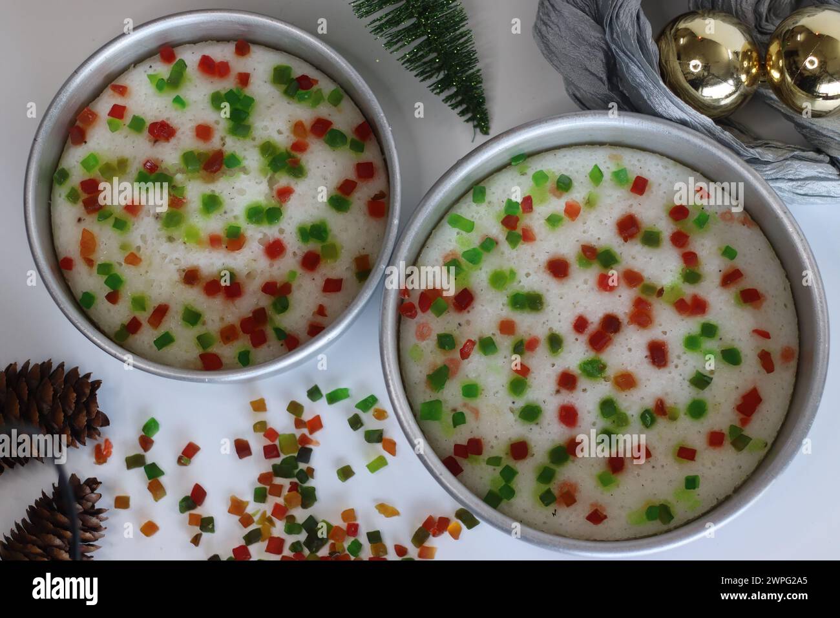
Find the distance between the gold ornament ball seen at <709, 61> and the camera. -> 533 mm
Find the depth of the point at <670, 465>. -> 526 mm
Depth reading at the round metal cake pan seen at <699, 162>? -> 538 mm
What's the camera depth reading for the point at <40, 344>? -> 578 mm
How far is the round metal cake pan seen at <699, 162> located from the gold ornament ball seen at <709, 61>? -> 43 mm
